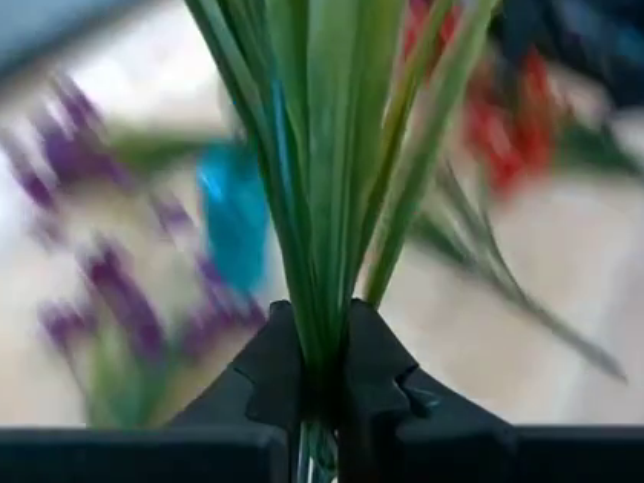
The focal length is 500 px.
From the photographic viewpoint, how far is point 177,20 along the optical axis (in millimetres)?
570

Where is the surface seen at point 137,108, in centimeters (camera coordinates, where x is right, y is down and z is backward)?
(-18.9, -13.6, -48.7)

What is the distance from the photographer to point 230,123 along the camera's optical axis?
1.636 feet

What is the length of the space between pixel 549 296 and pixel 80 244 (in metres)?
0.404

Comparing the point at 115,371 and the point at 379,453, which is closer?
the point at 379,453

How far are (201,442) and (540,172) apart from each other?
535 millimetres

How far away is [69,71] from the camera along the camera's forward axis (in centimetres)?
49.9

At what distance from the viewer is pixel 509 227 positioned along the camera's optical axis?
0.486m

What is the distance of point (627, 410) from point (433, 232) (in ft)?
0.651

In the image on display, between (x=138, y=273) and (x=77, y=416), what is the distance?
117mm

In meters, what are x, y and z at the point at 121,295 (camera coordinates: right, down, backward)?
(-0.158, 0.043, -0.377)

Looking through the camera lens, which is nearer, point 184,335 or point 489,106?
point 184,335

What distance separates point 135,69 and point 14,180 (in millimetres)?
181

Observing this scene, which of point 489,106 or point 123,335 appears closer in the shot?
point 123,335

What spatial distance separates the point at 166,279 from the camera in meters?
0.395

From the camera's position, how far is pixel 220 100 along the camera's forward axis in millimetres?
513

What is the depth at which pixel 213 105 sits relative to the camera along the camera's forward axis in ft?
1.665

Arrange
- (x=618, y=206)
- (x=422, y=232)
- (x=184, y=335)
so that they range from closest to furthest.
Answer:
(x=184, y=335) < (x=422, y=232) < (x=618, y=206)

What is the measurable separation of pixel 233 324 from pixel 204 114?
0.233 metres

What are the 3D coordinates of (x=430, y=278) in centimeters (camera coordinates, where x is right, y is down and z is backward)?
(9.1, 3.2, -44.1)

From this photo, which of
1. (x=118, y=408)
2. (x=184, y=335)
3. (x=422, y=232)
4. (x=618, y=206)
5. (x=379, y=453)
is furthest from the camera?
(x=618, y=206)

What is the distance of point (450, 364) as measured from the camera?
0.402m

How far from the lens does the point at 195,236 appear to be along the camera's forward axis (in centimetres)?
42.1
